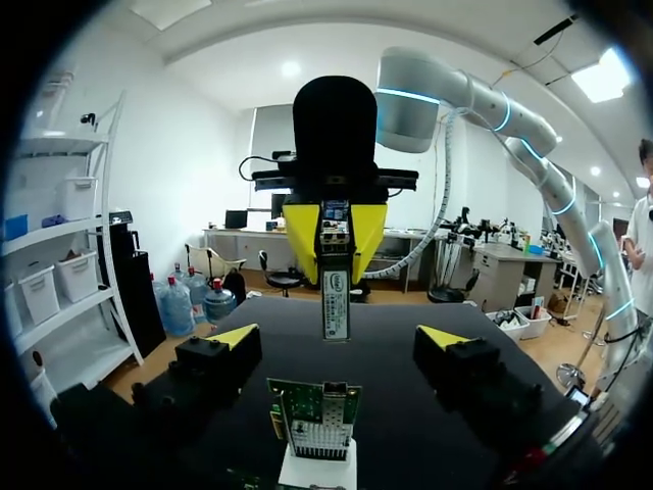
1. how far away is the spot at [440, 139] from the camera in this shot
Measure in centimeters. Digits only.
259.9
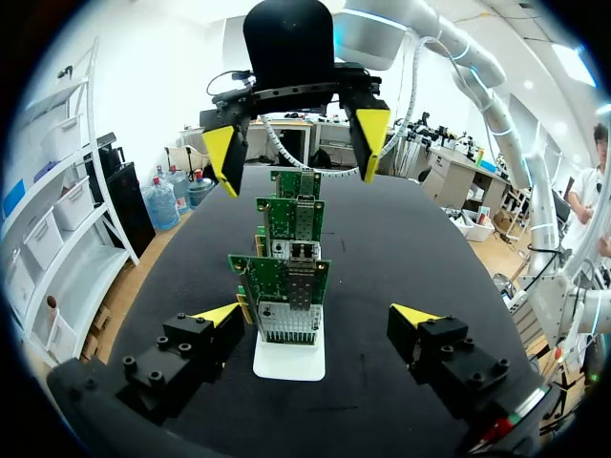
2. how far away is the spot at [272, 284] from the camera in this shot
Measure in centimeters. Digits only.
13.6
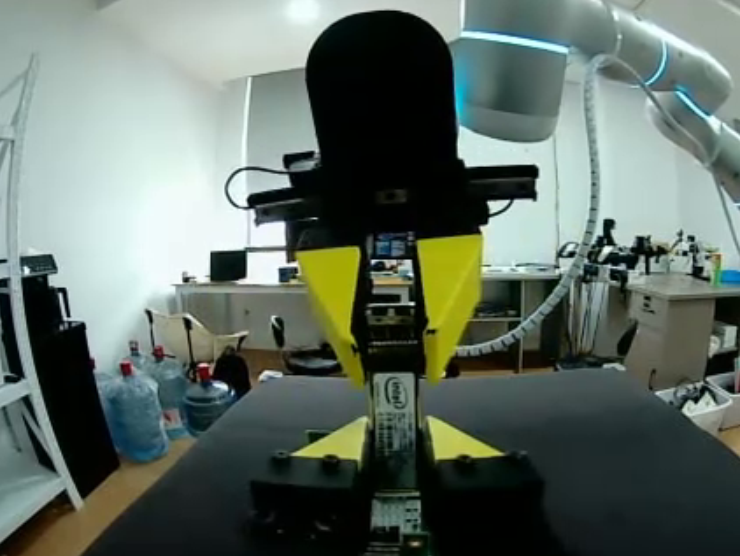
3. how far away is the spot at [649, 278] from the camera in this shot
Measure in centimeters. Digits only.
187.2
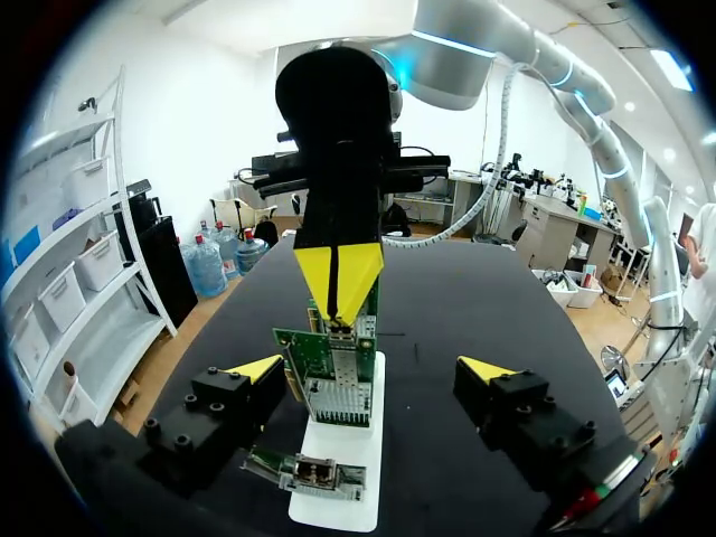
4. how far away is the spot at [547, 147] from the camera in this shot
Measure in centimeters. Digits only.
206.0
